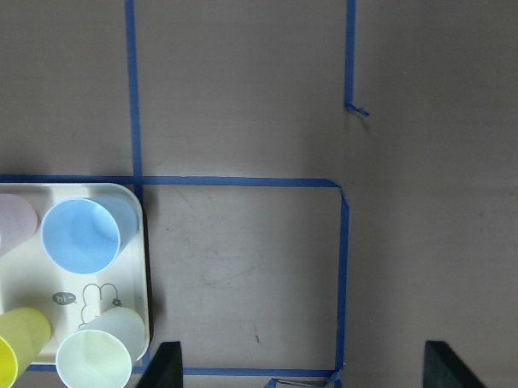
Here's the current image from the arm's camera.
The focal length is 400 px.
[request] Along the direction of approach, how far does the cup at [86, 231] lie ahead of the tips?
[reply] About 0.29m along the axis.
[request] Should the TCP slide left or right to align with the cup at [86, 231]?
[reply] From what I can see, left.
